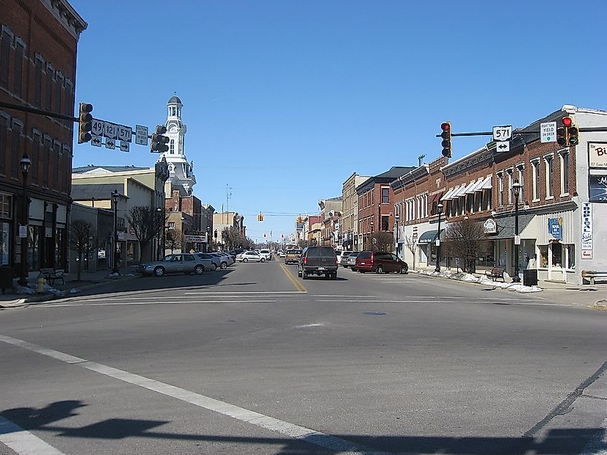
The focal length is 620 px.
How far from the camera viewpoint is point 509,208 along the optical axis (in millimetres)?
40407

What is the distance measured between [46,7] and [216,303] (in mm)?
23243

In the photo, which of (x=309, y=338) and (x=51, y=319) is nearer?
(x=309, y=338)

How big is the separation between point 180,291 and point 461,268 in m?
29.1

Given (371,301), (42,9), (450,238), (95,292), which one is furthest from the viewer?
(450,238)

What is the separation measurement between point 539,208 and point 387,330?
80.9ft

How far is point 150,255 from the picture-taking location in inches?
2710

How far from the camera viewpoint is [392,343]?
40.7 feet

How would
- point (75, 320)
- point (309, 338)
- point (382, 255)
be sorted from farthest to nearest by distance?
point (382, 255), point (75, 320), point (309, 338)

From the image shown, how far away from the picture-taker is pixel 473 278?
38.1 m

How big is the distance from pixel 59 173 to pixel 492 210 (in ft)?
94.8

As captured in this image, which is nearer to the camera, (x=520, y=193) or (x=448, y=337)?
(x=448, y=337)

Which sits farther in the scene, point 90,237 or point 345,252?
point 345,252

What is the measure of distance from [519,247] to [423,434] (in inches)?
1357

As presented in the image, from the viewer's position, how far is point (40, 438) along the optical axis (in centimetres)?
622

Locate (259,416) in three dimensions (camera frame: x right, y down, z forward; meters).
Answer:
(-0.50, 2.13, 6.99)

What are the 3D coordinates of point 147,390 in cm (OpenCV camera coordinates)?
(-209, 217, 826)

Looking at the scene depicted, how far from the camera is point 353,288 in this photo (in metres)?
29.7

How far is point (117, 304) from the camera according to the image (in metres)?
21.7

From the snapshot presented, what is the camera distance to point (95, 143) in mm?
19657

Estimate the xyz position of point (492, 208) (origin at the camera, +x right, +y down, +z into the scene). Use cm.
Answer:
(1334, -137, 4369)

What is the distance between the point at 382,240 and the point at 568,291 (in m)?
40.0

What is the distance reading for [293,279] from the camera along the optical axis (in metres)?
35.9
